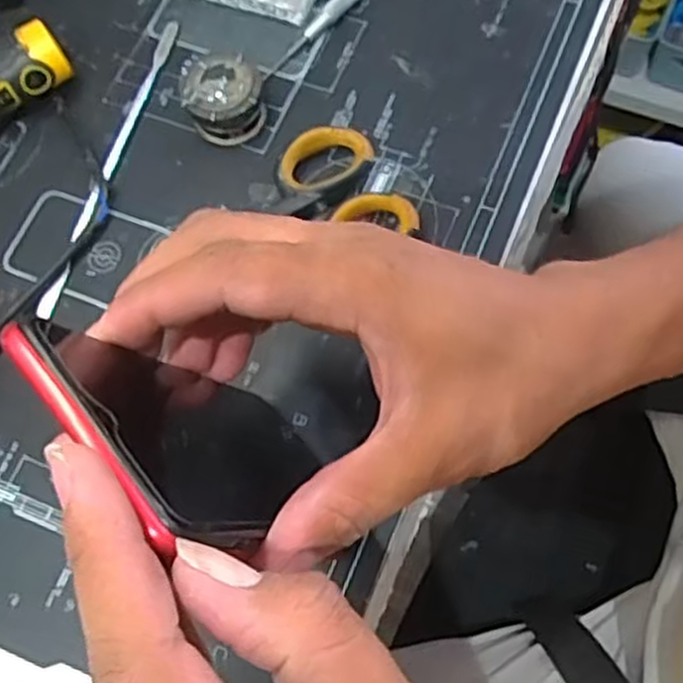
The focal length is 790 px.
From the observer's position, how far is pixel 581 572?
57.3 centimetres

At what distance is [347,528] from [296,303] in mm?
65

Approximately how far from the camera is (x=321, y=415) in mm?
335

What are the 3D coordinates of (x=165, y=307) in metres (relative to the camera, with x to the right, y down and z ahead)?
(-0.051, -0.010, 0.228)

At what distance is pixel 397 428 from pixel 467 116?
0.704 ft

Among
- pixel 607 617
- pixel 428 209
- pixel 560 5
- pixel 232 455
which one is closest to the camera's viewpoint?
pixel 232 455

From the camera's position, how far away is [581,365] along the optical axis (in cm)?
24.3

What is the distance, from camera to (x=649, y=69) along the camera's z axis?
93.1 cm

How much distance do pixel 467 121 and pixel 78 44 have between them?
0.203m

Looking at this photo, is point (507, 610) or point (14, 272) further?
point (507, 610)

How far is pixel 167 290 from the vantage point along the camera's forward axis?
0.227 m

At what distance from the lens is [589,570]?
1.879ft

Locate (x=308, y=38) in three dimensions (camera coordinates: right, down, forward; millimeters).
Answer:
(-16, -152, 401)

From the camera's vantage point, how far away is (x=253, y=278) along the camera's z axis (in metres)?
0.225

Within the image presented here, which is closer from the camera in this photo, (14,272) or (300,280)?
(300,280)

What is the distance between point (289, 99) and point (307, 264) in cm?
19.6

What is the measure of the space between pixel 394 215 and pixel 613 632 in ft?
1.016

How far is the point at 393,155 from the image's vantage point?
38.0cm

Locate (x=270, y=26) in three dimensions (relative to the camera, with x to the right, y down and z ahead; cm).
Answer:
(-3.6, -16.1, 40.9)

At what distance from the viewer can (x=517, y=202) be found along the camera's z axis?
37.1 cm

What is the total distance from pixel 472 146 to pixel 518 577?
13.57 inches

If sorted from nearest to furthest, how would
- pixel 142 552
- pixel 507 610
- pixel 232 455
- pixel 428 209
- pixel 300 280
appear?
pixel 142 552 < pixel 300 280 < pixel 232 455 < pixel 428 209 < pixel 507 610
